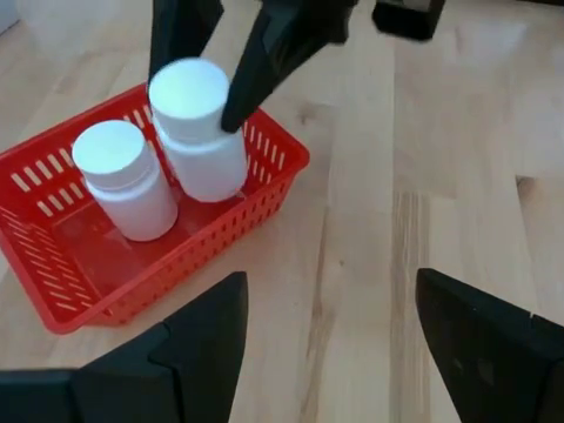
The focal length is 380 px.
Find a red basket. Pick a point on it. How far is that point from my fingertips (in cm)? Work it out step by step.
Where the fingertips would meet: pixel (330, 281), depth ≈ 11.0 cm
Red basket: pixel (256, 200), depth ≈ 20.7 cm
Ahead = object depth − fingertip depth = 20.7 − 11.0 = 9.7 cm
Right of the fingertips ≈ -3.1 cm
Down from the fingertips ≈ -2.7 cm
Distance = √(ahead² + right² + down²) = √(9.7² + (-3.1)² + (-2.7)²) = 10.5 cm
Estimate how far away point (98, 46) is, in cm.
33.8
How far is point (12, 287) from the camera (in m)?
0.23
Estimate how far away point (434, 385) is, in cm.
21.0
